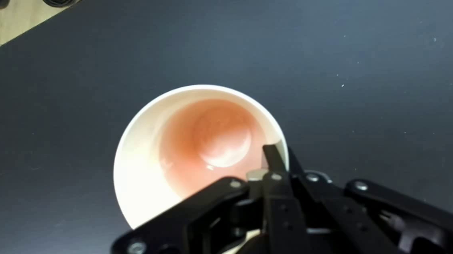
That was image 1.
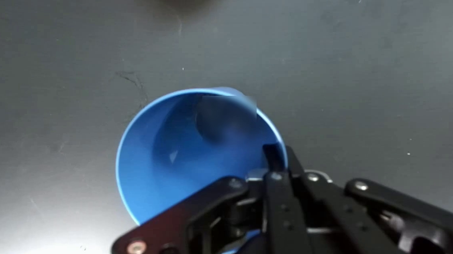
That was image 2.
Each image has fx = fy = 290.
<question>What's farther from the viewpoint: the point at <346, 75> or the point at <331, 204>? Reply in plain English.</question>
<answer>That would be the point at <346, 75>.</answer>
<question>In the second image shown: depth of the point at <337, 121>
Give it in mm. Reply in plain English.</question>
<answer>It's about 330 millimetres away.</answer>
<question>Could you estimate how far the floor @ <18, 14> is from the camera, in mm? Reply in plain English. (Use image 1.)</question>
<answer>It's roughly 1141 millimetres from the lens.</answer>
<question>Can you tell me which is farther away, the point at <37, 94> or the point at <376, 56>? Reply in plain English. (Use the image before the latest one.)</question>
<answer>My answer is the point at <37, 94>.</answer>
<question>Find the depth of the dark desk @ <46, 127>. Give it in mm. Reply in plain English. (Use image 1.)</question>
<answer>372 millimetres or so.</answer>
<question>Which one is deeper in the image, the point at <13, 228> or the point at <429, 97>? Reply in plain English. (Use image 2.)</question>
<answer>The point at <13, 228> lies farther out.</answer>
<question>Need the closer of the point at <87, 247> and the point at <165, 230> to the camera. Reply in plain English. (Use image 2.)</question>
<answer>The point at <165, 230>, it seems.</answer>
